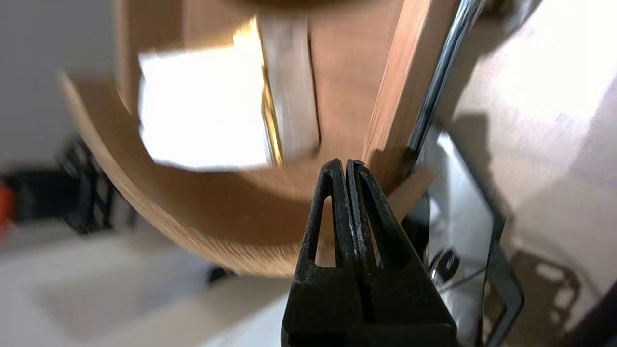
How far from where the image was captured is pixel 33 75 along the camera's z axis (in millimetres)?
640

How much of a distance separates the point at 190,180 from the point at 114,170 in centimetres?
6.5

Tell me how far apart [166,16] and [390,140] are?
0.268 metres

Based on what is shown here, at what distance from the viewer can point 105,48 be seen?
72.5 centimetres

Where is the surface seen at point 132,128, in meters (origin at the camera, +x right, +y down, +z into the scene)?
(-0.179, -0.047, 0.311)

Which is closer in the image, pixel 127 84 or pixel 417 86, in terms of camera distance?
pixel 417 86

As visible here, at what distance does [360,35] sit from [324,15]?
0.120 feet

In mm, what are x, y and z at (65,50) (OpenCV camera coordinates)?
(-529, -270, 668)

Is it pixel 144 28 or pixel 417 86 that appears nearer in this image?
pixel 417 86

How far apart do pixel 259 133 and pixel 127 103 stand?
0.190 m

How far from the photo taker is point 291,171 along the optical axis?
302 millimetres

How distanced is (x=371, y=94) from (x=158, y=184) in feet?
0.661

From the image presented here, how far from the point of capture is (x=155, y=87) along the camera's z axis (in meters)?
0.261

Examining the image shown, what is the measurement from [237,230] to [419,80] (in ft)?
0.538

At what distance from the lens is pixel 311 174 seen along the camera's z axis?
0.289 meters

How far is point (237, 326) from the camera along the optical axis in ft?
0.711

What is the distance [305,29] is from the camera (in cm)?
25.6

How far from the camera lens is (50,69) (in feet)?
2.161

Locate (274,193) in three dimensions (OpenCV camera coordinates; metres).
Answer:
(-0.035, 0.019, 0.311)

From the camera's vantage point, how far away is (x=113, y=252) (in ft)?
0.827

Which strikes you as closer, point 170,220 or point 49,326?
point 49,326
